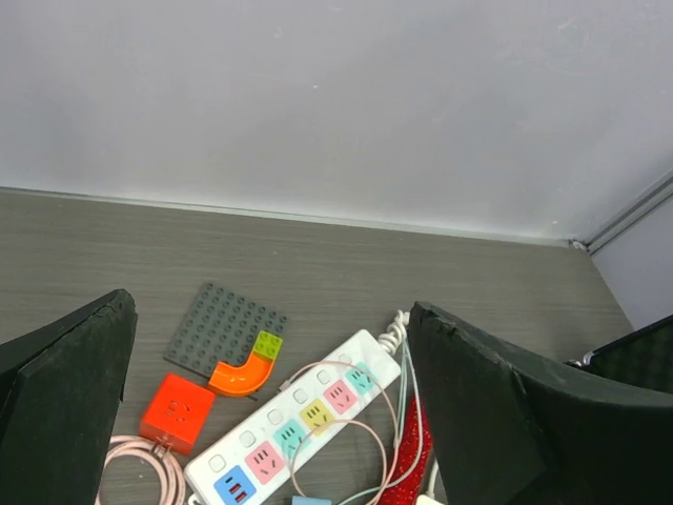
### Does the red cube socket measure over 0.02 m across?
Yes

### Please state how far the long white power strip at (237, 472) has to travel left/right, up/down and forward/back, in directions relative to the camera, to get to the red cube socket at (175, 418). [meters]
Left by 0.063 m, then up by 0.062 m, then back by 0.010 m

